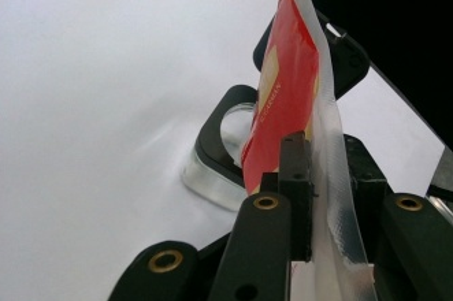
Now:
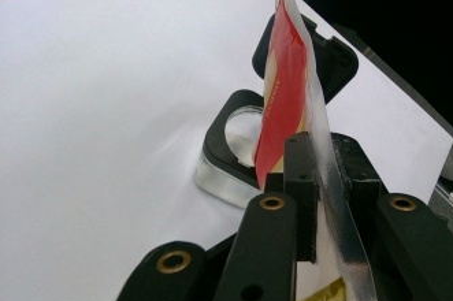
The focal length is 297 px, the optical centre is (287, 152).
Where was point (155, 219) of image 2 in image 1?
[137, 220]
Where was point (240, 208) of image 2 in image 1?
[228, 210]
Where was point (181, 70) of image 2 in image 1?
[172, 59]
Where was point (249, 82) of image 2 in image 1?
[247, 77]
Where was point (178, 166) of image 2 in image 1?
[165, 162]
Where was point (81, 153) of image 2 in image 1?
[56, 144]
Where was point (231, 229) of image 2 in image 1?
[220, 230]
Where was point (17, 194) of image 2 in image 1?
out of view
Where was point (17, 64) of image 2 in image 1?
out of view
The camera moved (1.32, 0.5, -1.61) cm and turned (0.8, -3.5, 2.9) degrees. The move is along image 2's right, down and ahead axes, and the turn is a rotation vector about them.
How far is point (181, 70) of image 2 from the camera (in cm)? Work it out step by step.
Match in image 1: (172, 59)
Lens distortion: small
Without the rotation = (172, 59) rotated by (-0.8, 3.5, -2.9) degrees = (189, 71)
Parallax in x = 189 - 181 = 8 px, too small to triangulate
Estimated depth ≈ 33.2 cm
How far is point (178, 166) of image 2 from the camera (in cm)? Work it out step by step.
Match in image 1: (165, 162)
Lens distortion: small
Without the rotation = (165, 162) rotated by (-0.8, 3.5, -2.9) degrees = (186, 171)
Parallax in x = 186 - 178 = 8 px, too small to triangulate
Estimated depth ≈ 28.8 cm
